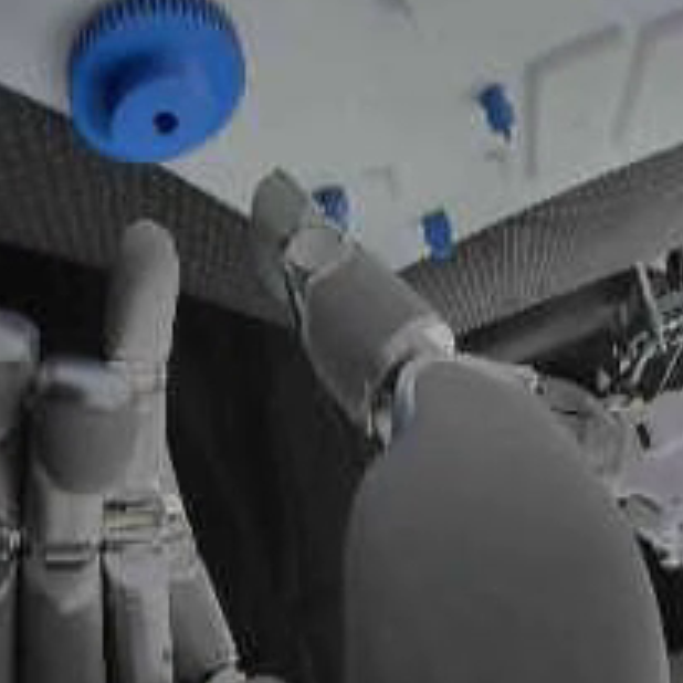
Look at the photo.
lens-to-gear at (157, 67) distance: 123 mm
est. distance the gear at (157, 67) to the surface at (104, 67): 18 mm
the surface at (104, 67) or the surface at (445, 283) farther away: The surface at (445, 283)
distance from camera to the surface at (512, 276): 559 mm
depth of the surface at (58, 14): 110 mm
foreground pick, the surface at (618, 154) vs the surface at (193, 207): The surface at (193, 207)
distance from the surface at (193, 207) to the surface at (512, 276): 438 mm
